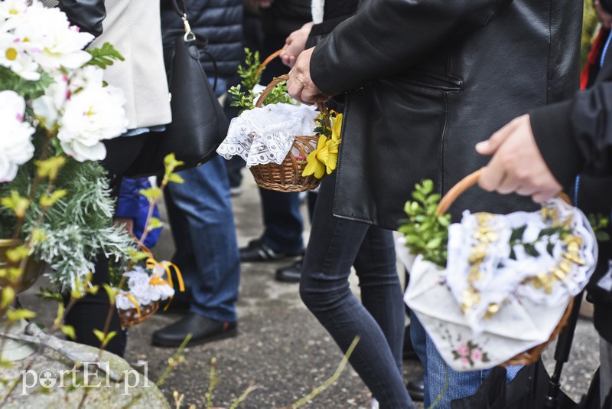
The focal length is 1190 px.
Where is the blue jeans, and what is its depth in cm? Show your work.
Location: (205, 239)
Edge pixels: (197, 167), (217, 320)
Apparent span = √((217 - 197)² + (320 - 167)²) = 154 px
True span ≈ 55.5 cm
Depth = focal length × true span / apparent span = 1190 × 55.5 / 154 = 428.9 cm
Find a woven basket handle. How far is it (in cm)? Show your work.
Location: (468, 184)
Edge pixels: (441, 200), (564, 194)
Apparent span = √((564 - 441)² + (200 - 194)²) = 123 px
True span ≈ 23.7 cm
Depth = focal length × true span / apparent span = 1190 × 23.7 / 123 = 229.3 cm
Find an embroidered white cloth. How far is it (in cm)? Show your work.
Location: (501, 283)
Edge pixels: (428, 333), (588, 224)
Apparent span = √((588 - 428)² + (333 - 224)²) = 194 px
True span ≈ 35.7 cm
Depth = focal length × true span / apparent span = 1190 × 35.7 / 194 = 219.0 cm
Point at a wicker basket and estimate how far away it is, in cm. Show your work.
Location: (563, 321)
Edge pixels: (460, 180), (543, 350)
Apparent span = √((543 - 460)² + (350 - 180)²) = 189 px
True span ≈ 36.0 cm
Depth = focal length × true span / apparent span = 1190 × 36.0 / 189 = 226.7 cm
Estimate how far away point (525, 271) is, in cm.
216.6
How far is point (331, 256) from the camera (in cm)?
315.5
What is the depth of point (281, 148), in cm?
286.5
